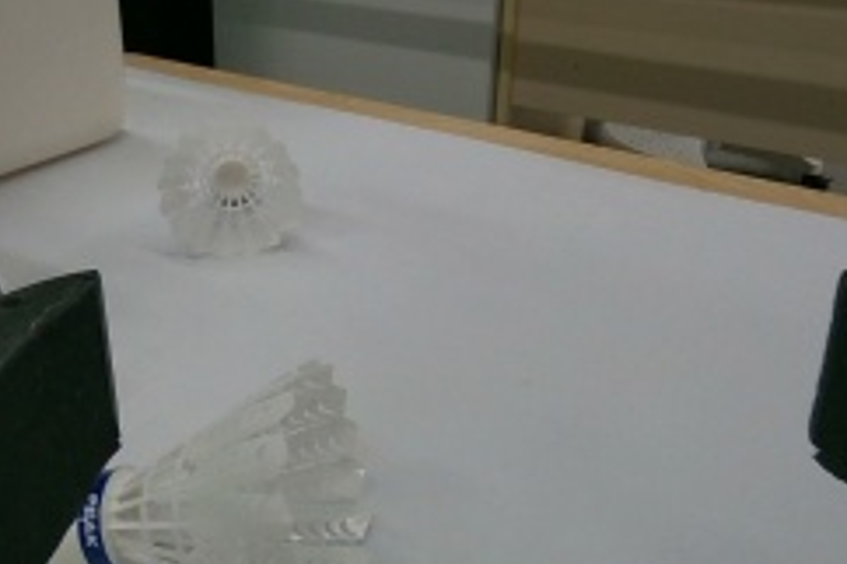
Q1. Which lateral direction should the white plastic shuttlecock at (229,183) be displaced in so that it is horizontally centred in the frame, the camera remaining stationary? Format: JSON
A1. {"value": "right"}

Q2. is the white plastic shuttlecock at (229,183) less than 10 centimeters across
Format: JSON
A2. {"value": true}

